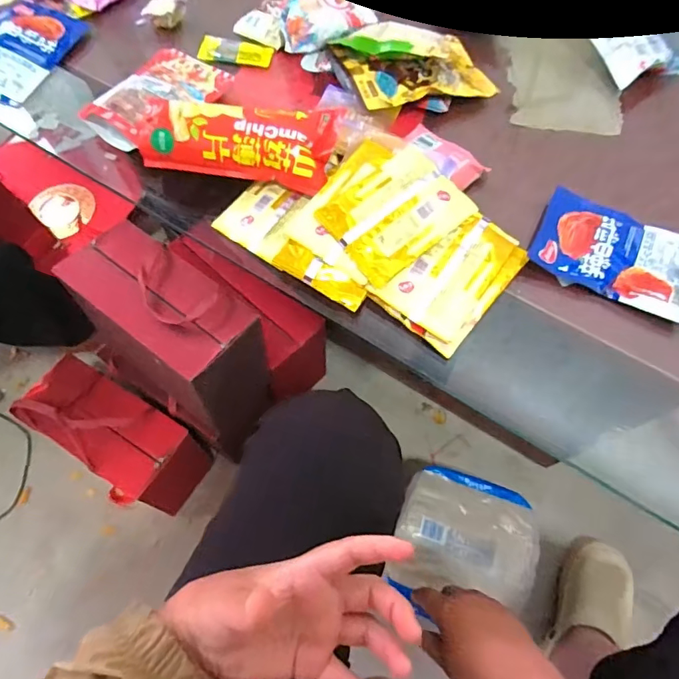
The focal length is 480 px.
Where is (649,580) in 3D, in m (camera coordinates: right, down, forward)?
(0.542, 0.421, 0.834)

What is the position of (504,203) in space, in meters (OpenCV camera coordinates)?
(0.407, -0.336, 1.176)

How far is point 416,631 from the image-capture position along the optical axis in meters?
0.305

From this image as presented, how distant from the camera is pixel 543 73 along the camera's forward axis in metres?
0.844

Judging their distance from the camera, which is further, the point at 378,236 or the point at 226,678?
the point at 378,236

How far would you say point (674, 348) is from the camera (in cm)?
109.0

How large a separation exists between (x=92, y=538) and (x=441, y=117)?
2.906 feet

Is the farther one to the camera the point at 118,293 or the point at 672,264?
the point at 118,293

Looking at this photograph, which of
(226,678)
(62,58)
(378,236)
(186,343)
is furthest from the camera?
(62,58)

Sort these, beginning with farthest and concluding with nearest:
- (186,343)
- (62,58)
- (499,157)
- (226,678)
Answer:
1. (499,157)
2. (62,58)
3. (186,343)
4. (226,678)

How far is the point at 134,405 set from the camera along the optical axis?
756mm

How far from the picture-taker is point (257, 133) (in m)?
0.503

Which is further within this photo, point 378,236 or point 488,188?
point 488,188

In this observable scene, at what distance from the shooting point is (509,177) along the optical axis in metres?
1.148

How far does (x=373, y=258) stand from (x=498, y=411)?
0.467m

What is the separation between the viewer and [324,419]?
1.456 ft

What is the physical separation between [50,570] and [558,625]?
2.764 ft

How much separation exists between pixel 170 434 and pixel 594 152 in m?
1.005

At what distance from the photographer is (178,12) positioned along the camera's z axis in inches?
26.97

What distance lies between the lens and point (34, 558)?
0.821 meters

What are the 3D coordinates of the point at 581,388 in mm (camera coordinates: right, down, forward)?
(353, 71, 694)

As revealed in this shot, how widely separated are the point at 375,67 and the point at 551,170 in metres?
0.656

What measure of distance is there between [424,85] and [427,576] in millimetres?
661
